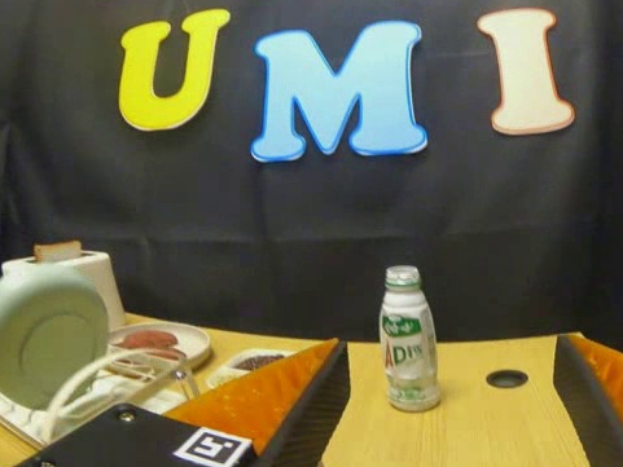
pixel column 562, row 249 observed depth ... 68.4 cm.
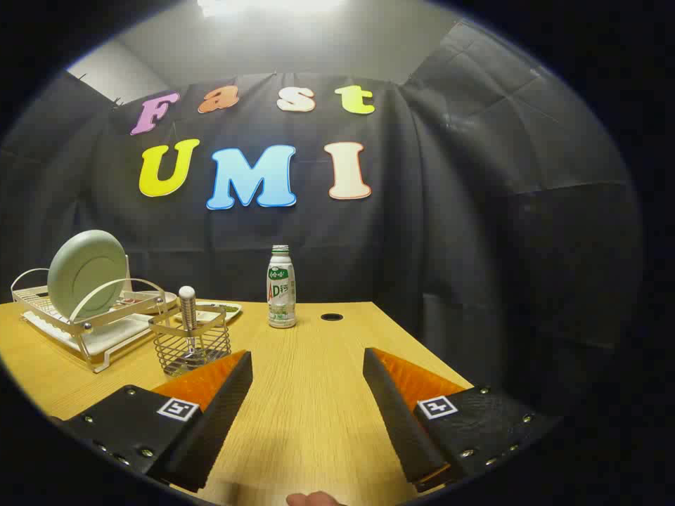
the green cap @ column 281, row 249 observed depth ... 47.5 cm.
